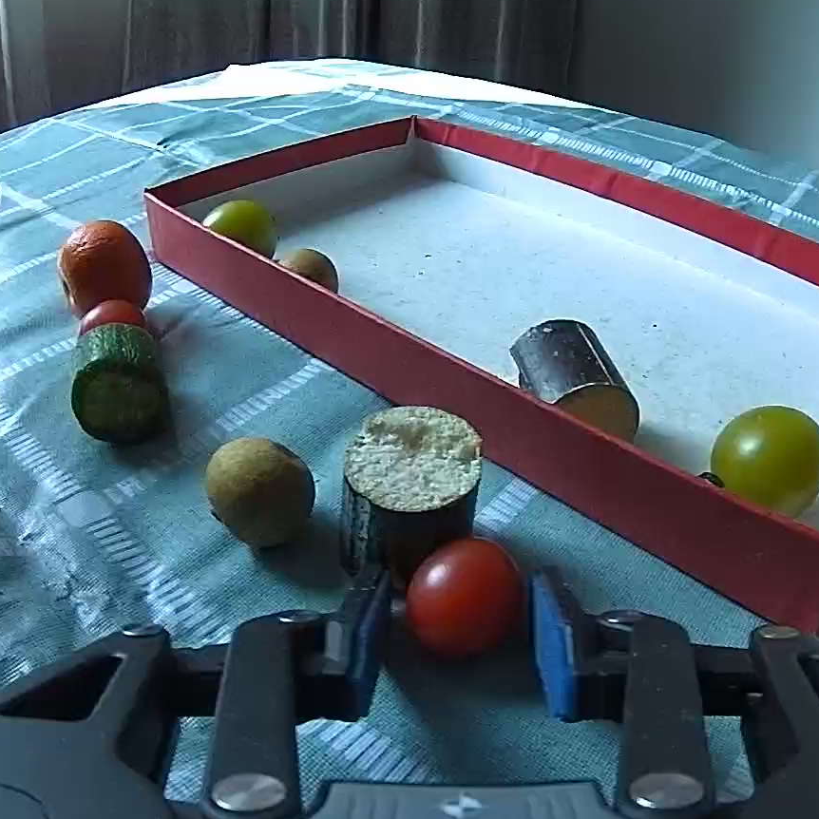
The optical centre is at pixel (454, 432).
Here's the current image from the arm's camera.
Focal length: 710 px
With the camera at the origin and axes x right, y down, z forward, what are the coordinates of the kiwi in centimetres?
(-4.8, 1.9, 16.8)

